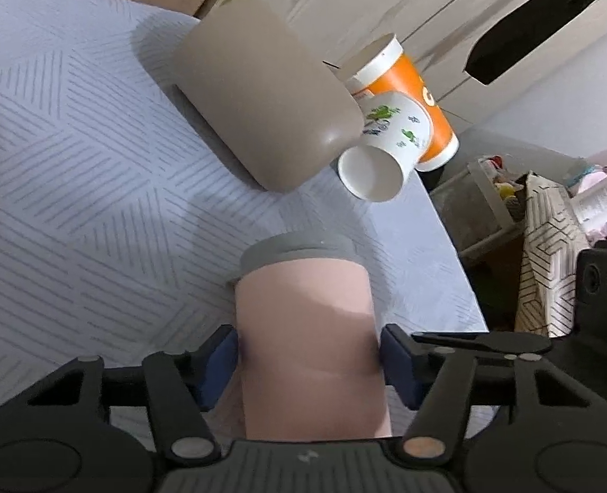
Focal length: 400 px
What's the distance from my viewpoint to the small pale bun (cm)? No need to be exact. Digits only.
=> Not found.
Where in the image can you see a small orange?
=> Small orange not found.
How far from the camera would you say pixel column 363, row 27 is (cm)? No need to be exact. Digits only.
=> 65
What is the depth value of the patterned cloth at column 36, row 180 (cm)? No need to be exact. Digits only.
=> 15
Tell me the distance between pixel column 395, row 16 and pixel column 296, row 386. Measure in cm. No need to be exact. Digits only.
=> 71
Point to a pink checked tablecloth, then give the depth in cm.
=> Can't see any pink checked tablecloth.
